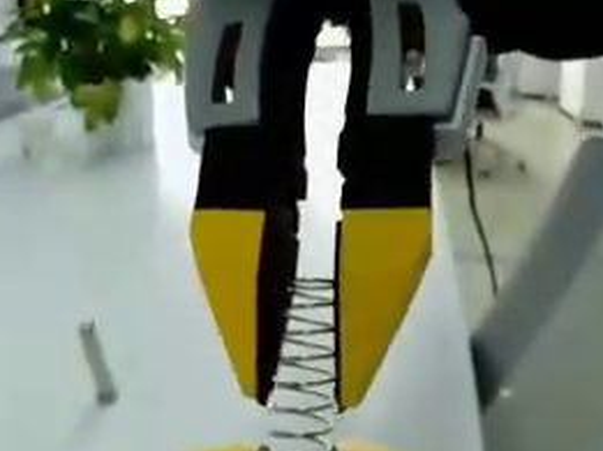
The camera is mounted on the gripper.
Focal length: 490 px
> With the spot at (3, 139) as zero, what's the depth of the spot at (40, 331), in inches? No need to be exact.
-27
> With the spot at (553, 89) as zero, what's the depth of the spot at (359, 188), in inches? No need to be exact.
-156
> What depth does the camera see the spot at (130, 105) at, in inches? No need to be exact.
30
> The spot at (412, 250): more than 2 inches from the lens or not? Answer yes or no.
yes
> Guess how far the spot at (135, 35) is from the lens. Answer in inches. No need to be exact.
28
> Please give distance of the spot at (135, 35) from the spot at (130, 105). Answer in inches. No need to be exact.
5
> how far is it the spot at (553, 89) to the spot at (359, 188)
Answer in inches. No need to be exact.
189
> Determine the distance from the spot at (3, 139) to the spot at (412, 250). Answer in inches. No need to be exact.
48
